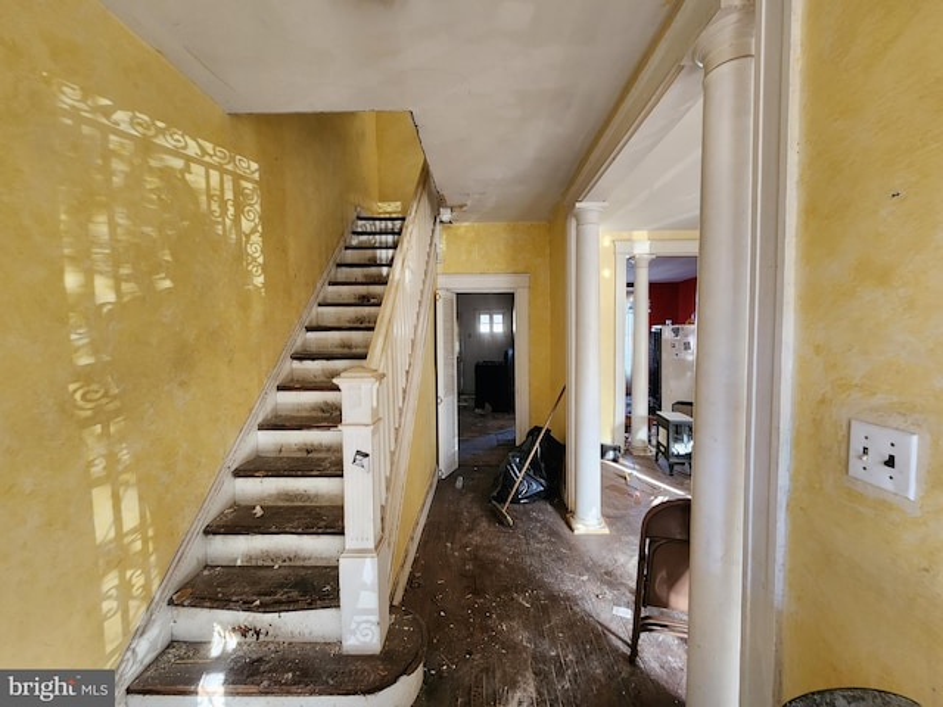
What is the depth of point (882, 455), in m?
0.654
